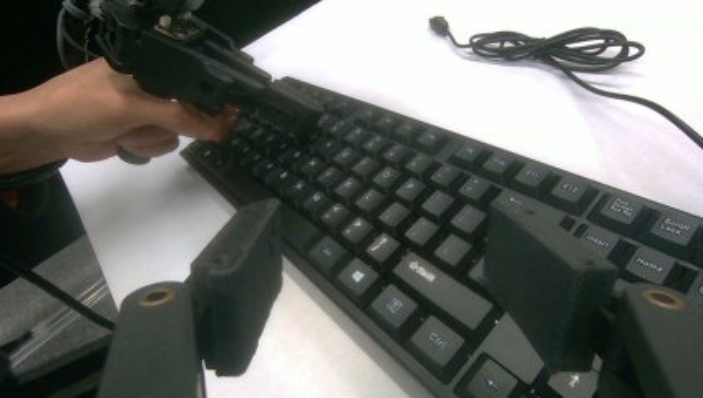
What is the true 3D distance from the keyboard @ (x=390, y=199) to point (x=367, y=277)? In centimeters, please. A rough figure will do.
5cm.
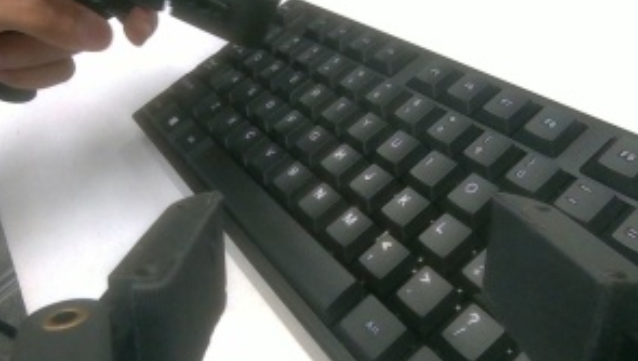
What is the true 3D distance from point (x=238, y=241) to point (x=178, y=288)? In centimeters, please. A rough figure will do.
12cm.
